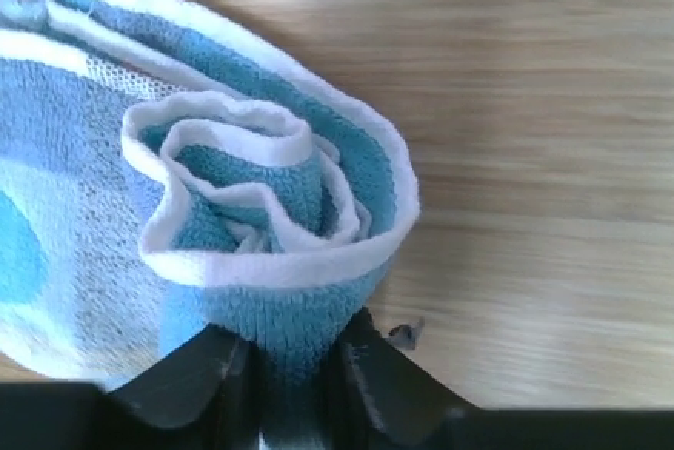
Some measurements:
> am I lined up on the blue spotted towel at x=136, y=145 to within 0.9 inches
(Y/N)
N
> How far does the blue spotted towel at x=136, y=145 lie from the point of view of this shot (inches)? No need to be exact.
5 inches
